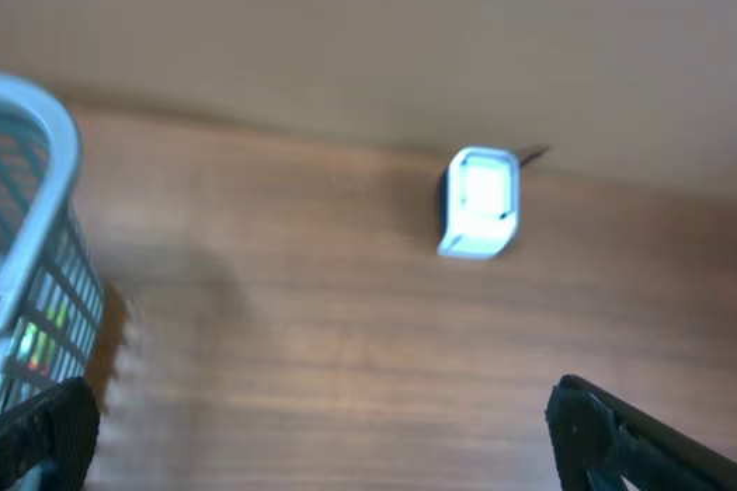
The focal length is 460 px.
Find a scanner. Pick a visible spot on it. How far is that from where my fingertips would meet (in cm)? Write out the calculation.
Where the fingertips would meet: pixel (321, 401), depth: about 9.5 cm
Scanner: pixel (479, 202), depth: about 59.5 cm
Forward = object depth - fingertip depth = 59.5 - 9.5 = 50.0 cm
Right of the fingertips: about 20.2 cm
Down from the fingertips: about -8.3 cm
Straight-line distance = sqrt(forward^2 + right^2 + down^2) = sqrt(50.0^2 + 20.2^2 + (-8.3)^2) = 54.6 cm
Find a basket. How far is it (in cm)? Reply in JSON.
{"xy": [31, 142], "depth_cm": 34.2}
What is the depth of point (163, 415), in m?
0.490
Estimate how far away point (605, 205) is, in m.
0.722
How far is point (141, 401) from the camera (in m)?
0.493
